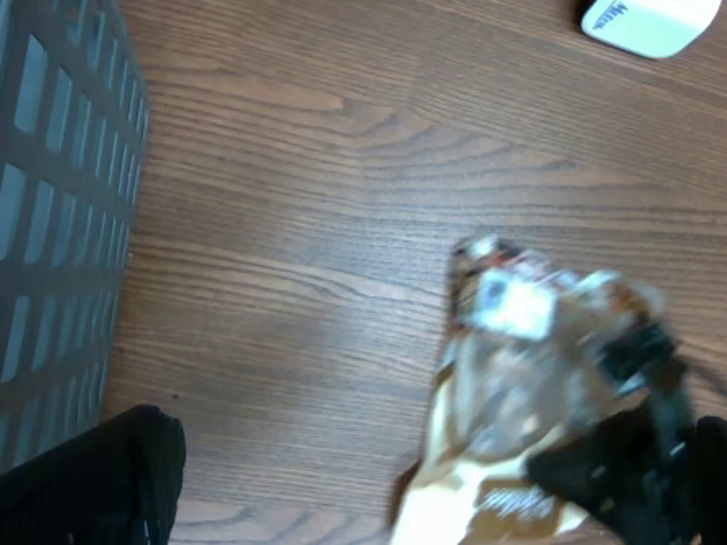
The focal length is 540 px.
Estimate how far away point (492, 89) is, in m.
0.413
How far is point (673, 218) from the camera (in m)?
0.446
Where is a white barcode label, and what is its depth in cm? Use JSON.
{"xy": [517, 300], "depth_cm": 40.2}
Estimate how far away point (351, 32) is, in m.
0.387
